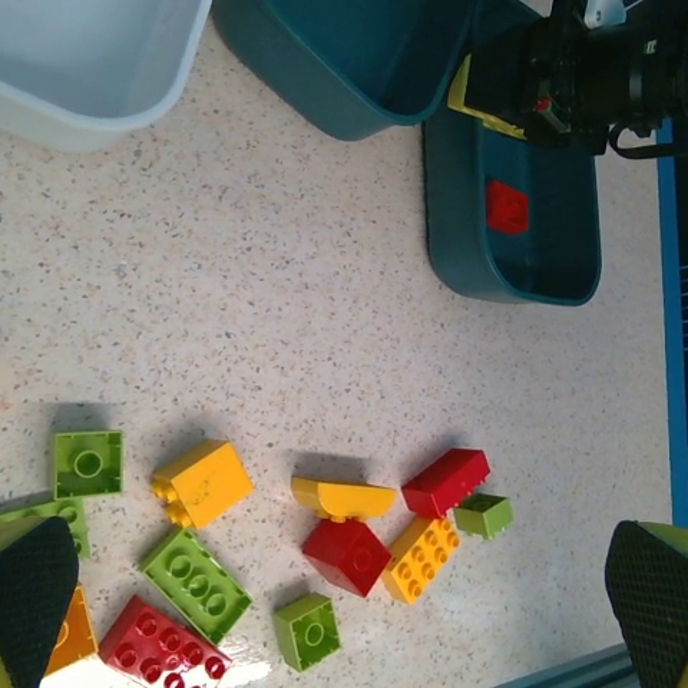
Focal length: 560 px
**Suppose the gripper extends 400 mm forward. Do the fingertips end up beyond the point level with the small green brick @ [306, 624]? Write 1 for yes and 0 for no.**
1

**In the camera image, which side of the yellow brick @ [429, 541] is the gripper on: left or right?**
Left.

**In the picture, do the jaws of the gripper sit to the left or to the right of the small green brick @ [306, 624]?**
Right.

**Determine whether the white tub @ [66, 75] must move left or right to become horizontally centred in the image.**
Right.

**The yellow brick @ [429, 541] stays where it is. Does the white tub @ [66, 75] need to move up or down in the image to get there?**
Down.

